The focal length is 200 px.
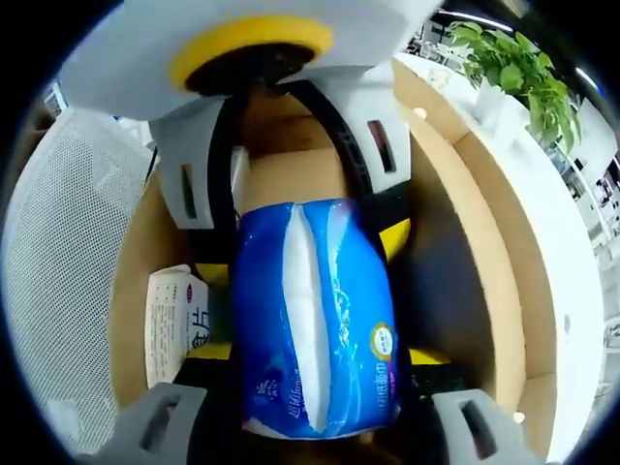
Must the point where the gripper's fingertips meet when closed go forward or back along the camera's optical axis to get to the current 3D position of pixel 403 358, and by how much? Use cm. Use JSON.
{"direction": "back", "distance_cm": 4.6}

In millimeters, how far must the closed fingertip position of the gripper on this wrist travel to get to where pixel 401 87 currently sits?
225

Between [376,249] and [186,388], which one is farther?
[376,249]

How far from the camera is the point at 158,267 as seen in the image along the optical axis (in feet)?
0.31

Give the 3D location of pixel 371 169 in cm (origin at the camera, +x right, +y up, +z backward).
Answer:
(2.4, 3.6, -8.4)

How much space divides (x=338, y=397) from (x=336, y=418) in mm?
10

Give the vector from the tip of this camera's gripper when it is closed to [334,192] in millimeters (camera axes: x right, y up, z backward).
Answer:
(3, 109, -56)

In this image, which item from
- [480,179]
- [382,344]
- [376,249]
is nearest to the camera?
[382,344]

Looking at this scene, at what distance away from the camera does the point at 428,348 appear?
0.09 m

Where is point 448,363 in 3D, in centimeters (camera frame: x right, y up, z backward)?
(5.9, -5.2, -6.9)

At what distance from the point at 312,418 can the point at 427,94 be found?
268 millimetres

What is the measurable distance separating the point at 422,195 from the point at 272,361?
10.7 centimetres

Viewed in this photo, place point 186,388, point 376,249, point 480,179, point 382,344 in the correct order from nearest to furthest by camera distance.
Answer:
1. point 186,388
2. point 382,344
3. point 376,249
4. point 480,179

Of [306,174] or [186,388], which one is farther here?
[306,174]

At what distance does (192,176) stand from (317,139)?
16.1 centimetres

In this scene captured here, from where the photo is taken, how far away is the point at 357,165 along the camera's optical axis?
83 mm

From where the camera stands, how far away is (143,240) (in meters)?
0.08

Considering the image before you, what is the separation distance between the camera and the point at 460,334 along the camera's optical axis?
0.226 feet

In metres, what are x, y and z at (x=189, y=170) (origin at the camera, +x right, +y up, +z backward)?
(-0.058, 0.036, -0.073)

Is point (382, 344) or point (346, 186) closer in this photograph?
point (382, 344)

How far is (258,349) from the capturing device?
0.08m

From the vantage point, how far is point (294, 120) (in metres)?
0.17

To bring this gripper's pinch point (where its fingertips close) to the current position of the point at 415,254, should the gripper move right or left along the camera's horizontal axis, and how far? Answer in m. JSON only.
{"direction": "right", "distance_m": 0.043}

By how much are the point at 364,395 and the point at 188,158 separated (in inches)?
4.91

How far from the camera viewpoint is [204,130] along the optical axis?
0.06m

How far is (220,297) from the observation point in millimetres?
118

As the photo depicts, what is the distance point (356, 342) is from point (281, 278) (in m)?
0.04
